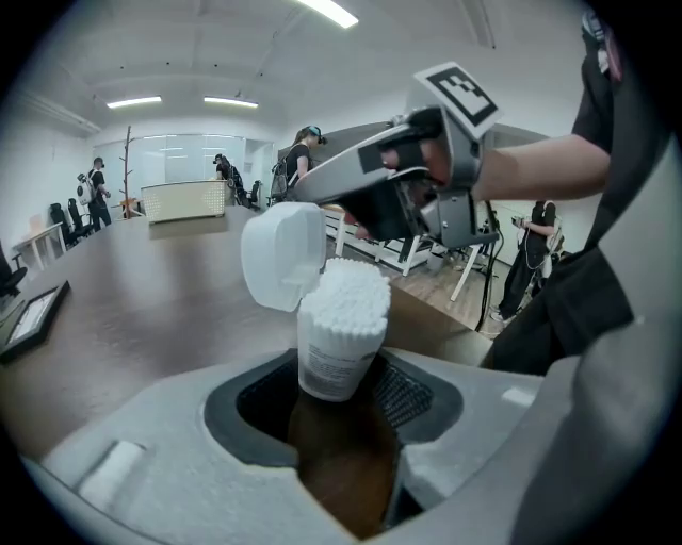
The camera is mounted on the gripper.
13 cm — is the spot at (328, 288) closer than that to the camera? yes
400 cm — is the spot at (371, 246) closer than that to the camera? yes
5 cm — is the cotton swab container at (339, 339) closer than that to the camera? no
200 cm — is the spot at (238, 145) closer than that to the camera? no
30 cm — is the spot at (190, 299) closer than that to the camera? yes
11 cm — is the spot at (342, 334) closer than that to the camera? yes
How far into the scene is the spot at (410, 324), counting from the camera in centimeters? 17.1 cm
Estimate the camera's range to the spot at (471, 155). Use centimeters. 8.0 cm
